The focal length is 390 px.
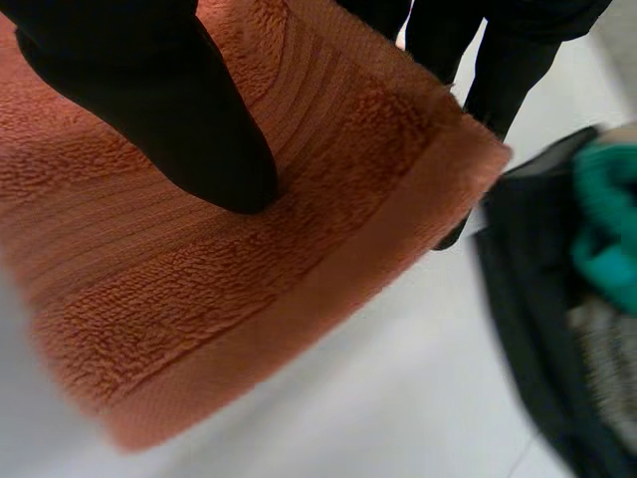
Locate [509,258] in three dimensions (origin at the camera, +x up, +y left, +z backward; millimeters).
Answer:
(-14, -118, -238)

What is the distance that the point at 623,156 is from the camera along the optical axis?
179mm

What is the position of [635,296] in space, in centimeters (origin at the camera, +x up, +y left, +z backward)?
(-2.9, -15.3, -18.5)

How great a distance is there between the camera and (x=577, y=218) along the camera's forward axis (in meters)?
0.216

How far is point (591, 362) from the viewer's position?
0.211m

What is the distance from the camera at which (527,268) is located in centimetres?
23.1

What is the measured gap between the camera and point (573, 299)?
222 millimetres

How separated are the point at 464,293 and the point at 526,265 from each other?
3.9 cm

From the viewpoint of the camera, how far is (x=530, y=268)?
0.230 metres

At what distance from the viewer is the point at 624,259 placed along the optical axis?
18.3 centimetres

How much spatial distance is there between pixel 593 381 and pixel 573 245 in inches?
2.99

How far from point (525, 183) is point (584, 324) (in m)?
0.085

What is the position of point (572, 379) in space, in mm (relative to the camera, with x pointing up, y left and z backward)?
(-80, -143, -215)

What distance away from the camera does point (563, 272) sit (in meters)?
0.222

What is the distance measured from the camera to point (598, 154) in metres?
0.187
